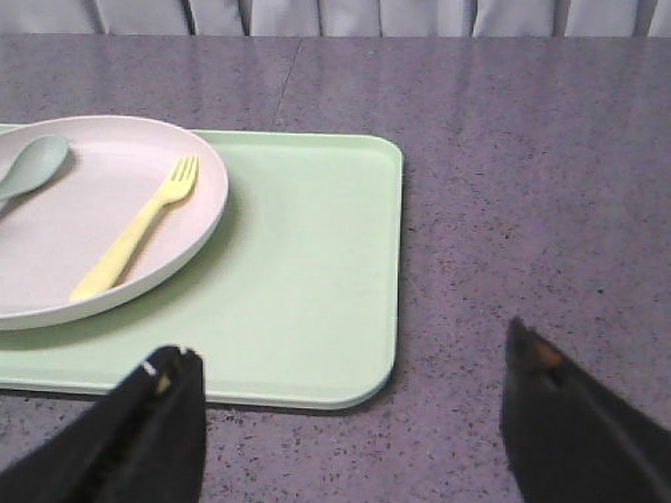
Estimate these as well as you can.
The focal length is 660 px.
Along where the gripper points, the separation between its tips and the tray at (x=284, y=302) is twenty-five centimetres.
The side of the gripper that the tray at (x=284, y=302) is on is the left.
From the viewpoint of this photo, the plate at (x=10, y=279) is forty-two centimetres away.
Along the gripper's pointing direction, the fork lies ahead of the fingertips by thirty-six centimetres.
For alignment with the fork, the direction of travel is left.
